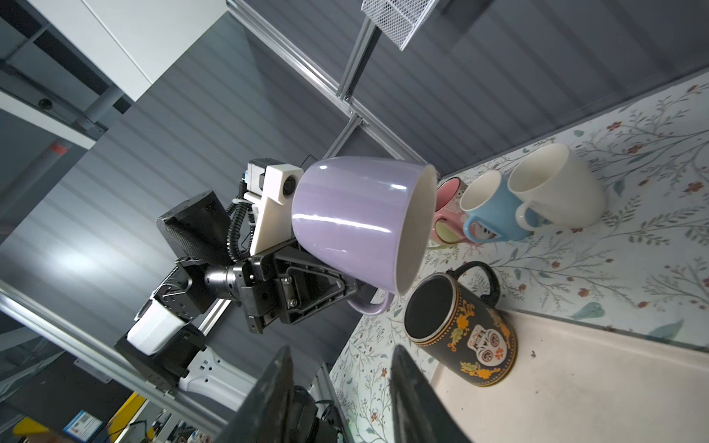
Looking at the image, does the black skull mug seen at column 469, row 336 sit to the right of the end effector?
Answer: yes
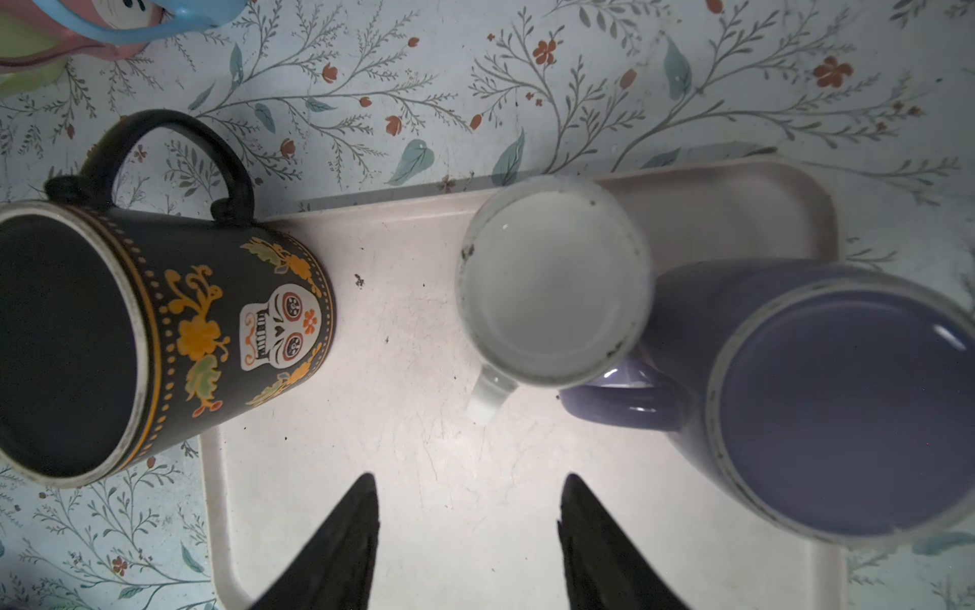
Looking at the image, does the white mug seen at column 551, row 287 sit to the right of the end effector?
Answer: yes
